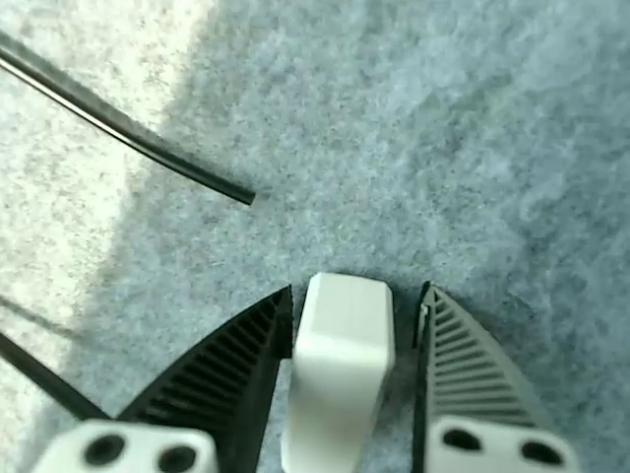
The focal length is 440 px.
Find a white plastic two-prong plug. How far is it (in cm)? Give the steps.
Position in the image: (340, 379)
Edge pixels: (291, 370), (384, 383)
Span in pixels = √((384 - 291)² + (383 - 370)²) = 94 px
Physical span ≈ 2.3 cm
Distance = focal length · physical span / span in pixels = 440 · 2.3 / 94 = 10.8 cm
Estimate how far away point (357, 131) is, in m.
0.118
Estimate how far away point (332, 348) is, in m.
0.106
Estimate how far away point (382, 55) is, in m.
0.111
